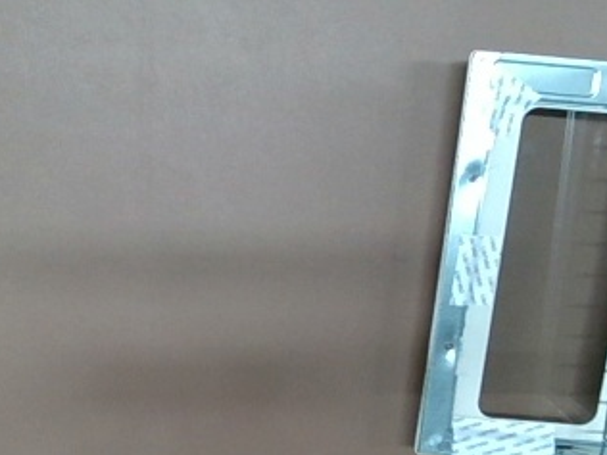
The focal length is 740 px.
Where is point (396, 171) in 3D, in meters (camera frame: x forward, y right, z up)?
(0.559, 0.066, 0.040)

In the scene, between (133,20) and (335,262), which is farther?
(335,262)

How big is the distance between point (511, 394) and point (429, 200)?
168 millimetres

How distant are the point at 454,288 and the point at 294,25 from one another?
21.8cm

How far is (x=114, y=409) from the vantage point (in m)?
0.55

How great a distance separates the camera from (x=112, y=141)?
0.53 m

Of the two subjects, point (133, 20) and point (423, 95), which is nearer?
point (133, 20)

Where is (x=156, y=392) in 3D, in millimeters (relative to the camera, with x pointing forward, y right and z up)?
(554, -113, -127)

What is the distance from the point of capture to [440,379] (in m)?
0.55

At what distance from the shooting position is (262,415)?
56.7 cm

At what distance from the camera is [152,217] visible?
0.54 meters

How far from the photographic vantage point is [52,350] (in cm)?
53.9

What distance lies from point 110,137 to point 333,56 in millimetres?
170

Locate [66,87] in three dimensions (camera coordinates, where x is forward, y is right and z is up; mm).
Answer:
(519, -170, 100)

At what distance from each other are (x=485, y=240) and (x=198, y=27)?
251mm

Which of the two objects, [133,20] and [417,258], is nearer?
[133,20]

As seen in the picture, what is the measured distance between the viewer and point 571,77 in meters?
0.53

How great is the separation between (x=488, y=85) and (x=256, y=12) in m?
0.17

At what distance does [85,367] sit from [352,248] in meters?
0.22

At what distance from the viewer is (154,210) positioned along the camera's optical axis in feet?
1.76

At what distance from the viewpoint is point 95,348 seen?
543mm
